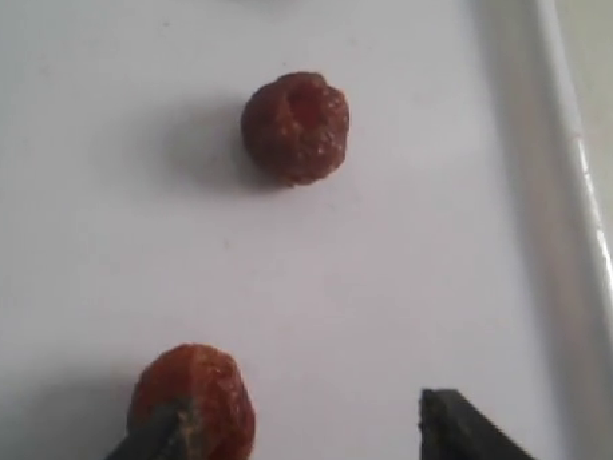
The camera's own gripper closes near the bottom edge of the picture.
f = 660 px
The axial distance from the jaws to the tray at (570, 217) is 75mm.
In the gripper's camera frame, the direction toward the tray at (570, 217) is up.
To line the gripper up with the tray at (570, 217), it needs to move 73mm right.
